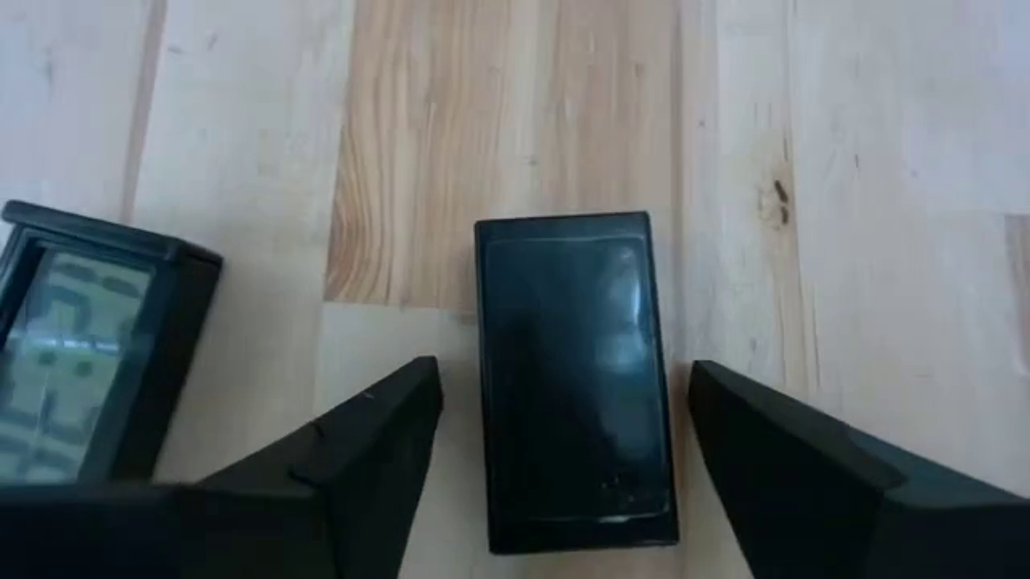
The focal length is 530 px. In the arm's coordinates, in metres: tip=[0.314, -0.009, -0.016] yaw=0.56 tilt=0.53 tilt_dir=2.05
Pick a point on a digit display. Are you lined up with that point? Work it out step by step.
Digit display: pixel (70, 335)
Where the gripper would land: (567, 380)
Gap right in the picture ≈ -0.094 m
Gap up in the picture ≈ 0.008 m
Picture right, in the arm's axes = (cos(yaw), sin(yaw)) = (cos(0.56), sin(0.56)) = (0.847, 0.531)
Picture up, in the arm's axes = (-sin(yaw), cos(yaw)) = (-0.531, 0.847)
Move = gap right * picture right + gap up * picture up = -0.094 * (0.847, 0.531) + 0.008 * (-0.531, 0.847) = (-0.084, -0.043) m
Target = tip + move = (0.314, -0.009) + (-0.084, -0.043) = (0.230, -0.052) m
Length of the move = sqrt((-0.084)^2 + (-0.043)^2) = 0.094 m
Lined up (within 0.02 m)? 0.094 >= 0.02, so no
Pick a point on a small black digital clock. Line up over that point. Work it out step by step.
Small black digital clock: pixel (108, 283)
Where the gripper would land: (567, 380)
Gap right in the picture ≈ -0.087 m
Gap up in the picture ≈ 0.018 m
Picture right, in the arm's axes = (cos(yaw), sin(yaw)) = (cos(0.56), sin(0.56)) = (0.847, 0.531)
Picture up, in the arm's axes = (-sin(yaw), cos(yaw)) = (-0.531, 0.847)
Move = gap right * picture right + gap up * picture up = -0.087 * (0.847, 0.531) + 0.018 * (-0.531, 0.847) = (-0.083, -0.031) m
Target = tip + move = (0.314, -0.009) + (-0.083, -0.031) = (0.231, -0.040) m
Length of the move = sqrt((-0.083)^2 + (-0.031)^2) = 0.089 m
Lined up already (within 0.02 m)? 0.089 >= 0.02, so no
